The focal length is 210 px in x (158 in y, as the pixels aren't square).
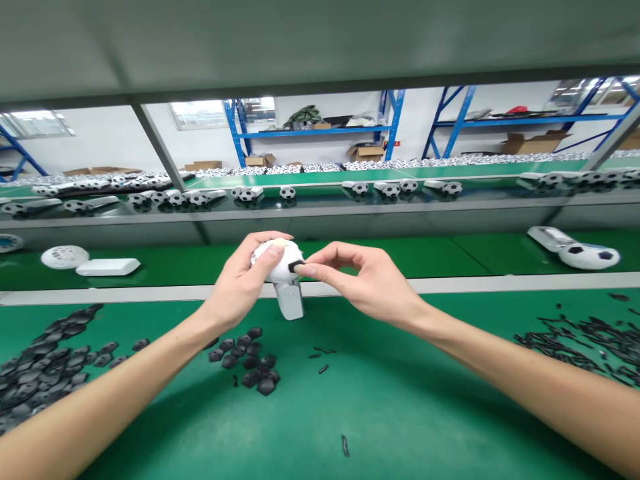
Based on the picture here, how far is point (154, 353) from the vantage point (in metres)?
0.166

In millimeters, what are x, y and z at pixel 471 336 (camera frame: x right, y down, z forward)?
(122, 103, 182)

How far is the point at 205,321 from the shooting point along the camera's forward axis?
18.3cm

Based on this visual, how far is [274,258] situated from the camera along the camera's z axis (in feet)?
0.652

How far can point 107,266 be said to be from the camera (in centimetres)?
39.1

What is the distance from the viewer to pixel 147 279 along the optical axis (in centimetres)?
42.1

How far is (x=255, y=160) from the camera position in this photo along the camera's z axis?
94.16 inches

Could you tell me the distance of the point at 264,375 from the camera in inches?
9.56

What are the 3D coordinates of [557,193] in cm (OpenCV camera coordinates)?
(103.1, -27.4, 99.1)

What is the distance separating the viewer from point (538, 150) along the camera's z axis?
299.4 cm

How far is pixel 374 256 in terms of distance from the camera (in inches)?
8.14

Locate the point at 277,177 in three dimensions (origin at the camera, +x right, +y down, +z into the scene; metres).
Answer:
(-0.496, -0.960, 2.344)
